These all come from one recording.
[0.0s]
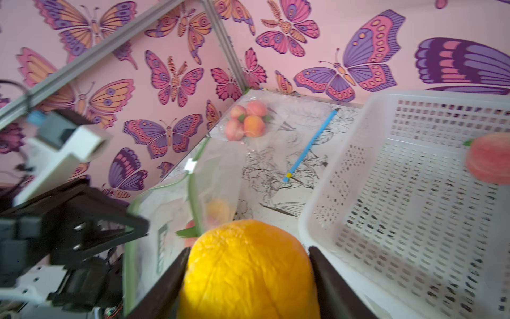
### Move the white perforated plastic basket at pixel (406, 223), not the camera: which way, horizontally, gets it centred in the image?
left

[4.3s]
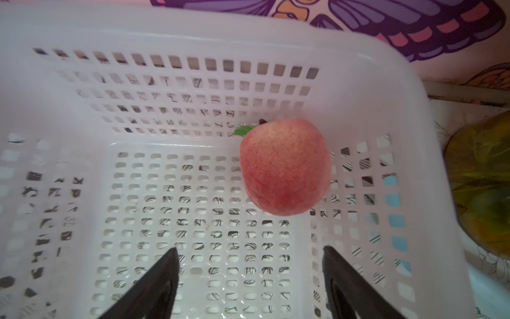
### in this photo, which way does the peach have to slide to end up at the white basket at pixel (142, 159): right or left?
left

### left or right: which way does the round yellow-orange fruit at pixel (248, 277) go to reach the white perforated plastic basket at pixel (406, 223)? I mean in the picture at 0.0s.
right

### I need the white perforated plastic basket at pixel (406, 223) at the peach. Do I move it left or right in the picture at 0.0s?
left

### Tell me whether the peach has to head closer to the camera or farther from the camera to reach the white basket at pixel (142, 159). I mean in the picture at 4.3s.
farther

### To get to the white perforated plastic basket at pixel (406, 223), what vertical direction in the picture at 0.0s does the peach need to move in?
down

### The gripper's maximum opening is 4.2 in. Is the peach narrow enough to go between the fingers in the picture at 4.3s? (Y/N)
Y

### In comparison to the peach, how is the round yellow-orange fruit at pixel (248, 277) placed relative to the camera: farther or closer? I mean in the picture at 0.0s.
closer

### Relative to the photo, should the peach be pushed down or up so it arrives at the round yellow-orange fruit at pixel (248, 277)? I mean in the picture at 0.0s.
down

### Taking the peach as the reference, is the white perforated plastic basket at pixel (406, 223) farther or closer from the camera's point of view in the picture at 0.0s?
closer

